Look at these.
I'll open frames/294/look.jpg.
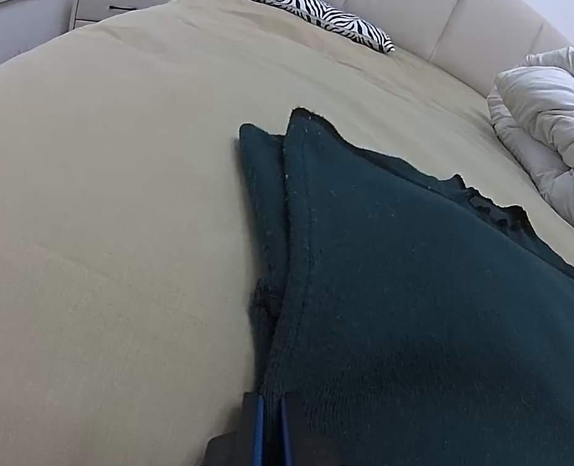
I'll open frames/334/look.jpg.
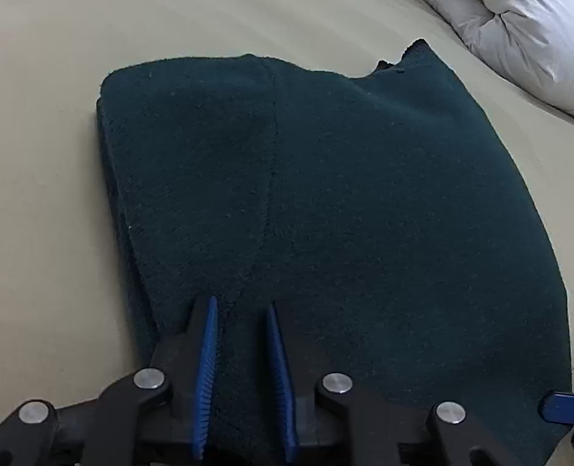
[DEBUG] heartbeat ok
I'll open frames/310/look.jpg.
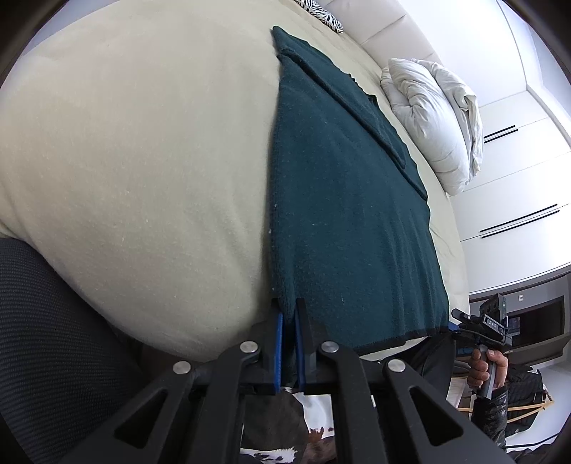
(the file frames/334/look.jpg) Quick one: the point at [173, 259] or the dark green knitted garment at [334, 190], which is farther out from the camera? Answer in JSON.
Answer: {"estimate": "dark green knitted garment at [334, 190]"}
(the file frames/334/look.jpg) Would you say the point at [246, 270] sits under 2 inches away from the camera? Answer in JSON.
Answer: {"estimate": false}
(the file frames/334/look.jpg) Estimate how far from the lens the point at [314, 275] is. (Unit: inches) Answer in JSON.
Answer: {"estimate_in": 5.2}
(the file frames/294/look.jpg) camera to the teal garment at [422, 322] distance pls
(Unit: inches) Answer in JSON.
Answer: {"estimate_in": 6.2}
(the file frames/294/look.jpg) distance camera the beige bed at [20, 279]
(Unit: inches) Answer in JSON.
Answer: {"estimate_in": 4.4}
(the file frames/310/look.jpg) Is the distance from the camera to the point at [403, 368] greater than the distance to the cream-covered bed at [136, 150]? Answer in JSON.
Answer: {"estimate": false}
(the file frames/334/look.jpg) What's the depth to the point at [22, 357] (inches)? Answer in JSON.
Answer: {"estimate_in": 3.7}
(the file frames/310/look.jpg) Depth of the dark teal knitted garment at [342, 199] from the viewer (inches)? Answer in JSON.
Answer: {"estimate_in": 7.2}
